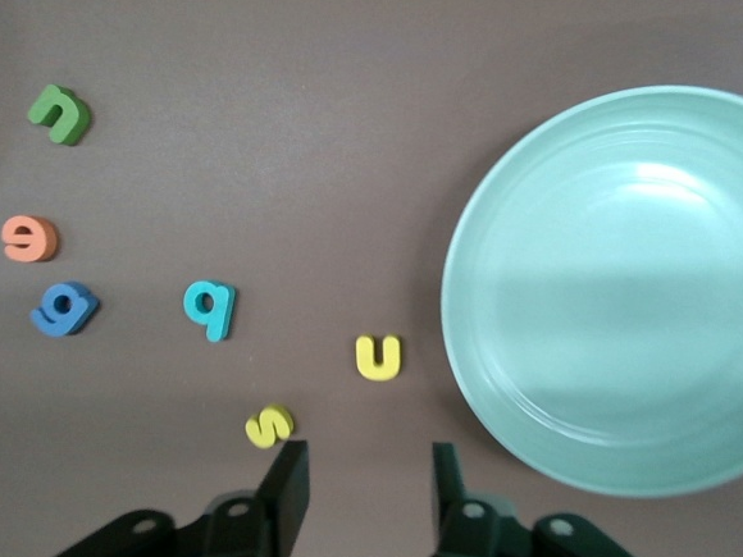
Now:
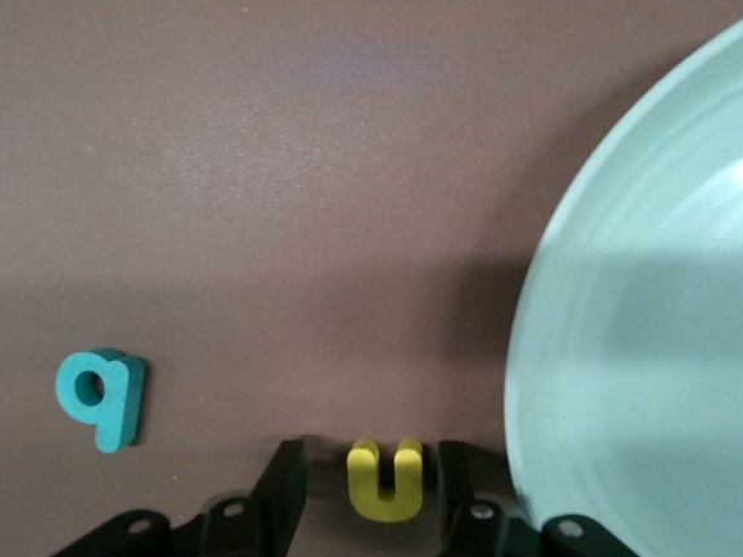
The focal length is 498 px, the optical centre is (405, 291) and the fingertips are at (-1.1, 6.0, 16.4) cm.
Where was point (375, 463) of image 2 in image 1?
[371, 344]
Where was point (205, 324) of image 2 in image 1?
[273, 266]
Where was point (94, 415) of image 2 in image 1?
[206, 319]
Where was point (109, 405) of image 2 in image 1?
[216, 313]
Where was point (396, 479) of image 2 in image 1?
[384, 353]
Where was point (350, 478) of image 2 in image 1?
[357, 352]
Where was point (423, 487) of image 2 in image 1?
[399, 360]
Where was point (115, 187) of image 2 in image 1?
[223, 183]
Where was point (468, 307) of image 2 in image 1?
[424, 260]
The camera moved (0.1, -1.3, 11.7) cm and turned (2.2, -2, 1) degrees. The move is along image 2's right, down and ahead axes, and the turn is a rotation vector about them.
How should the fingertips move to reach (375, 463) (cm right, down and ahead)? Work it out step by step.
Same point in image 1: (371, 344)
Lens distortion: small
Without the rotation = (371, 344) rotated by (-2.2, 2, -1) degrees = (389, 364)
Disparity in y = 364 − 463 = -99 px
Pixels from centre = 364 − 291 = 73 px
Depth = (focal length × move down − pixels from centre × move ahead) ÷ disparity = (498 × (-1.3) − 73 × 11.7) ÷ (-99) = (-647.4 − 854.1) ÷ (-99) = -1501.5 ÷ (-99) = 15.2 cm
Right of the camera = (x − centre x) × depth ÷ focal length = (375 − 405) × 15.2 ÷ 498 = -0.9 cm
Down from the camera = (y − centre y) × depth ÷ focal length = (463 − 291) × 15.2 ÷ 498 = 5.2 cm
Offset = (right, down, depth) − fingertips = (-0.9, 5.2, 15.2) − (-1.1, 6.0, 16.4) = (0.2, -0.8, -1.2) cm
If I closed now, would that point be between the fingertips? yes
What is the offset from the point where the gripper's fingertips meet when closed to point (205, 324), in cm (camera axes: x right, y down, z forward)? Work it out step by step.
Same point in image 1: (273, 266)
Lens distortion: small
Without the rotation = (273, 266) rotated by (-2.2, 2, -1) degrees = (291, 287)
Disparity in x = 291 − 205 = 86 px
Pixels from centre = 291 − 405 = -114 px
Depth = (focal length × move right − pixels from centre × move ahead) ÷ disparity = (498 × 0.1 − (-114) × 11.7) ÷ 86 = (49.8 − (-1333.8)) ÷ 86 = 1383.6 ÷ 86 = 16.1 cm
Right of the camera = (x − centre x) × depth ÷ focal length = (205 − 405) × 16.1 ÷ 498 = -6.5 cm
Down from the camera = (y − centre y) × depth ÷ focal length = (324 − 291) × 16.1 ÷ 498 = 1.1 cm
Offset = (right, down, depth) − fingertips = (-6.5, 1.1, 16.1) − (-1.1, 6.0, 16.4) = (-5.4, -4.9, -0.3) cm
If I closed now, would that point be between the fingertips? no
